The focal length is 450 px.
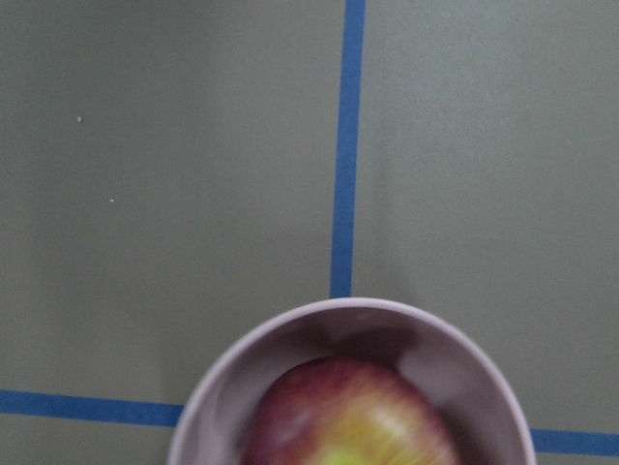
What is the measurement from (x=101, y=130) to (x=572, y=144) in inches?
8.96

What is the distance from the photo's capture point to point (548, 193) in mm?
214

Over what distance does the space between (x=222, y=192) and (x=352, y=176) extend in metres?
0.06

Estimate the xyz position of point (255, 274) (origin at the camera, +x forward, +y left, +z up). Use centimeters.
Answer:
(20.9, 2.5, -1.9)

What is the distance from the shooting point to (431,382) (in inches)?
7.50

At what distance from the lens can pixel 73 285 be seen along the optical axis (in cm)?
20.7

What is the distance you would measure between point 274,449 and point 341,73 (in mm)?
169

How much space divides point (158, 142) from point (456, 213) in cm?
14.6

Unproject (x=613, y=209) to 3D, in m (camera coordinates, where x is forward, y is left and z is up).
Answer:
(0.214, -0.145, 0.012)

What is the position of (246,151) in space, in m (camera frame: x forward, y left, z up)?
(0.215, 0.030, 0.040)

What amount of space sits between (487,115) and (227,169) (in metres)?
0.13

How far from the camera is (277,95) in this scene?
219 mm

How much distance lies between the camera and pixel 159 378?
203 mm

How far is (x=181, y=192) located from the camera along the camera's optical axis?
0.21m

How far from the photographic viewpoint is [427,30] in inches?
8.78

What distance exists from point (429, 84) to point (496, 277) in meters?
0.10

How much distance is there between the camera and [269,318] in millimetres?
207

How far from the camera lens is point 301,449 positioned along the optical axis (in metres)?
0.16
